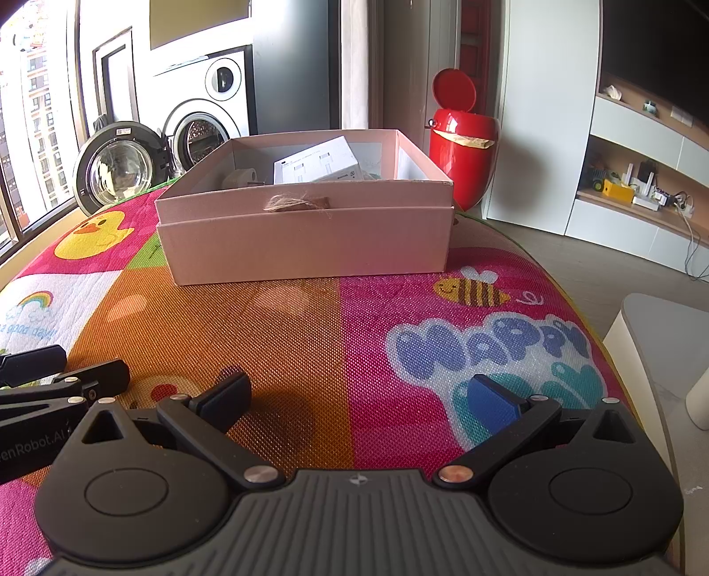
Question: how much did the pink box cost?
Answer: can't tell from a photo

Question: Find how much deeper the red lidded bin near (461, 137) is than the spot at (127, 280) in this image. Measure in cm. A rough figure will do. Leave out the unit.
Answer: 75

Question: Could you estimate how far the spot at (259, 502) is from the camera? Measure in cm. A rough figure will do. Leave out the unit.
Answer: 5

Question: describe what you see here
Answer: a black gripper is held over a colorful cartoon-print mat, with an open pink box at the far end holding a white box and some other bits. behind it there's a front-loading washer with its door open, a red bin with its lid up, and white shelving on the right. tall buildings show through the window on the left.

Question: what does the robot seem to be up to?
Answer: it might be about to pick something out of the pink box or put something in it, but its gripper is empty so it's hard to be sure.

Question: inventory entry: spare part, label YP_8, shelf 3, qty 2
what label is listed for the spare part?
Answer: the spare part's label is YP_8.

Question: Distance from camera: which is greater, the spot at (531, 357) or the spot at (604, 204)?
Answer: spot at (604, 204)

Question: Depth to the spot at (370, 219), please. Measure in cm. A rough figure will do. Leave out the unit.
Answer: 20

